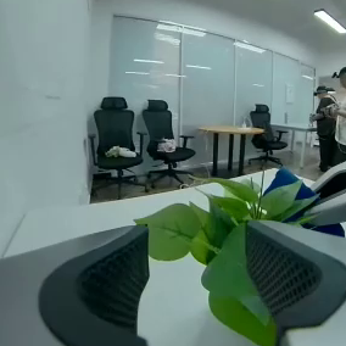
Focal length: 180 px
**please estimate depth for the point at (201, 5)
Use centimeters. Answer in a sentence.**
The point at (201, 5) is at a depth of 228.6 centimeters.

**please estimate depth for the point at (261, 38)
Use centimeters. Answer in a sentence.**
The point at (261, 38) is at a depth of 287.8 centimeters.

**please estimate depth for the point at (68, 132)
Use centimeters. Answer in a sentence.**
The point at (68, 132) is at a depth of 114.5 centimeters.

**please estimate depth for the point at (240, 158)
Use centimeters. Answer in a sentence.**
The point at (240, 158) is at a depth of 270.1 centimeters.

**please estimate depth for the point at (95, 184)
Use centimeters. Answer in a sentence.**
The point at (95, 184) is at a depth of 241.0 centimeters.

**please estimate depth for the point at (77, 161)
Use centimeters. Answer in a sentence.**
The point at (77, 161) is at a depth of 147.7 centimeters.

